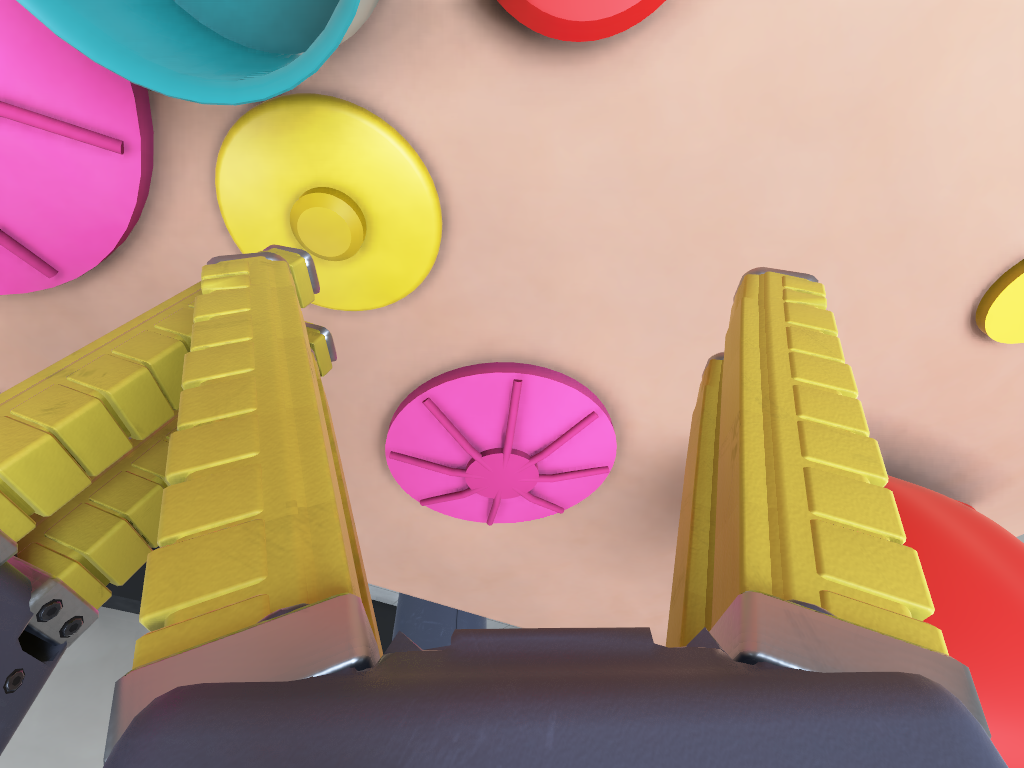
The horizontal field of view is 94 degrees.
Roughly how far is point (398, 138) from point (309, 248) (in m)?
0.071

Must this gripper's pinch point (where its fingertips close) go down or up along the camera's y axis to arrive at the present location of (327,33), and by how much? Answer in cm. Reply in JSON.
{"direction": "up", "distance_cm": 9.0}

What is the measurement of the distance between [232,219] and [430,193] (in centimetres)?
10.4

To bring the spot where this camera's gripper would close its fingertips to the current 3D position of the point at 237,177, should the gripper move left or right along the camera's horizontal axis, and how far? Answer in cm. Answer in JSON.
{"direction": "left", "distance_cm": 13.5}

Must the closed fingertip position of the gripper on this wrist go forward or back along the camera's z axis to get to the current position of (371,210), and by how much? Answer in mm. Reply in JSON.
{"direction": "forward", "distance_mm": 100}

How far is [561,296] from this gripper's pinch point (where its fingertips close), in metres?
0.153

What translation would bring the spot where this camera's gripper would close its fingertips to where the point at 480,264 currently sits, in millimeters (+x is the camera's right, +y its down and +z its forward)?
(-20, -51, 131)

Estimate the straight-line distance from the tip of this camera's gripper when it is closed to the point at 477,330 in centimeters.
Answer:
16.4

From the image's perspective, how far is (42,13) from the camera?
0.141 m

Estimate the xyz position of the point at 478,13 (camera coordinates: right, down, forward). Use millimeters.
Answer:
(-14, -155, 200)

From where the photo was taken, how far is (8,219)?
23.5cm

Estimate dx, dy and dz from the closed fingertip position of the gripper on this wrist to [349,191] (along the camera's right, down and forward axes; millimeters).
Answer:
(-83, -78, 93)

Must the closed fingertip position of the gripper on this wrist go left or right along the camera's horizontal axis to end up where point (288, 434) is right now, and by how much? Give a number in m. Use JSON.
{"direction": "left", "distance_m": 0.039}

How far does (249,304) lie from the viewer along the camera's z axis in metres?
0.106

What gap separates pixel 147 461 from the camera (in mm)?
126

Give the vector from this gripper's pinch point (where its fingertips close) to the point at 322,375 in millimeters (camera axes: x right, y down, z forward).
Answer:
(-72, 15, 31)

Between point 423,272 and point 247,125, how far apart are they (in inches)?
4.08

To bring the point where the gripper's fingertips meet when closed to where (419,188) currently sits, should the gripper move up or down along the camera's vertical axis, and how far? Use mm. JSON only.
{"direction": "up", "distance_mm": 79}

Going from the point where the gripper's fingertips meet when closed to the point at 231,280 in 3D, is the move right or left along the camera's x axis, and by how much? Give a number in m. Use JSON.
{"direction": "left", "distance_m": 0.068}

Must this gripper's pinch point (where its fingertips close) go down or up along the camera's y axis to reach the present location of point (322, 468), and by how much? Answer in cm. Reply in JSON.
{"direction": "down", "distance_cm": 3.2}
